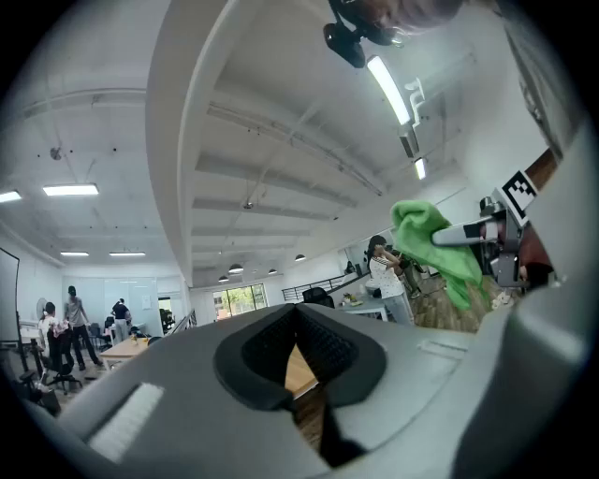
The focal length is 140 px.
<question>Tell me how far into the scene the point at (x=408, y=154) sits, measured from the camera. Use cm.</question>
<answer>215.9 cm</answer>
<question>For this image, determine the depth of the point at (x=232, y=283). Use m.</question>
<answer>6.109 m</answer>
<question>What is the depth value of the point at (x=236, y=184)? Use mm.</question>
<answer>3118 mm</answer>
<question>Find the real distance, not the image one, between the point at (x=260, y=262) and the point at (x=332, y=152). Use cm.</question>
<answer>586.1 cm</answer>
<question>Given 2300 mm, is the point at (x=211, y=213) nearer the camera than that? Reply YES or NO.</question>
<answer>NO</answer>
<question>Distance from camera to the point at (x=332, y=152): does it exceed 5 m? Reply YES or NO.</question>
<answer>NO</answer>
